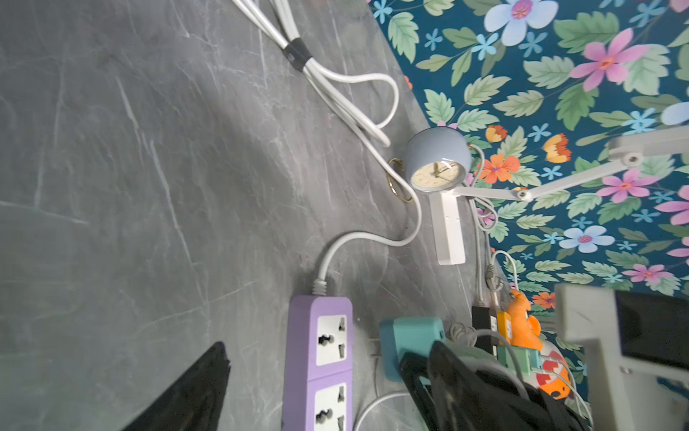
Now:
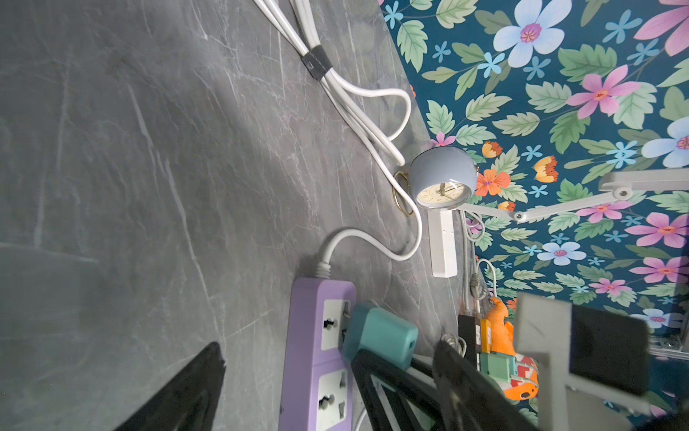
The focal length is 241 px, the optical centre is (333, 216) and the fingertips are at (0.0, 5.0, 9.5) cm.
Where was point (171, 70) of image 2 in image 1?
[155, 64]
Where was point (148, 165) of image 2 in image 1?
[134, 144]
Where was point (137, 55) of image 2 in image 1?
[124, 51]
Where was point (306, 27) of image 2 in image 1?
[285, 22]
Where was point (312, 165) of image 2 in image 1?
[296, 149]
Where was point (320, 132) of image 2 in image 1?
[305, 119]
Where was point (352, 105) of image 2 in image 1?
[334, 92]
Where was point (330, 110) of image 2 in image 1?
[315, 99]
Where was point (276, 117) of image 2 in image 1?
[258, 104]
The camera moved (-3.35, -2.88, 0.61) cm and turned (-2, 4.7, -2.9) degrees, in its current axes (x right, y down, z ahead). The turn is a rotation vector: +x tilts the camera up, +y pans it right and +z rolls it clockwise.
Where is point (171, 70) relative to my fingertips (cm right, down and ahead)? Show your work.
Match in image 1: (155, 64)
Lens distortion: small
Without the rotation = (155, 64) rotated by (2, -4.7, 2.9) degrees = (126, 31)
Shift in x = 126 - 171 = -45 px
Pixels from centre = 126 - 333 = -207 px
Depth = (focal length * move right - pixels from centre * move ahead) / shift = (241 * (-3.35) - (-207) * 0.61) / (-45) = (-807.35 - (-126.27)) / (-45) = -681.08 / (-45) = 15.1 cm
Right of the camera ~ -10.1 cm
Down from the camera ~ -8.6 cm
Offset = (right, down, depth) - fingertips = (-10.1, -8.6, 15.1) - (0.0, 5.0, 9.5) = (-10.1, -13.6, 5.6) cm
Would the fingertips close on that exact spot? no
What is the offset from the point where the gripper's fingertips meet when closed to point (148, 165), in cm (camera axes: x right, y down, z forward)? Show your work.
Match in image 1: (134, 144)
Lens distortion: small
Without the rotation = (134, 144) rotated by (2, -4.7, 2.9) degrees = (100, 117)
Shift in x = 100 - 148 = -48 px
Pixels from centre = 100 - 333 = -233 px
Depth = (focal length * move right - pixels from centre * move ahead) / shift = (241 * (-3.35) - (-233) * 0.61) / (-48) = (-807.35 - (-142.13)) / (-48) = -665.22 / (-48) = 13.9 cm
Right of the camera = (x - centre x) * depth / focal length = (148 - 333) * 13.9 / 241 = -10.7 cm
Down from the camera = (y - centre y) * depth / focal length = (165 - 216) * 13.9 / 241 = -2.9 cm
Offset = (right, down, depth) - fingertips = (-10.7, -2.9, 13.9) - (0.0, 5.0, 9.5) = (-10.7, -7.9, 4.4) cm
Would the fingertips close on that exact spot? no
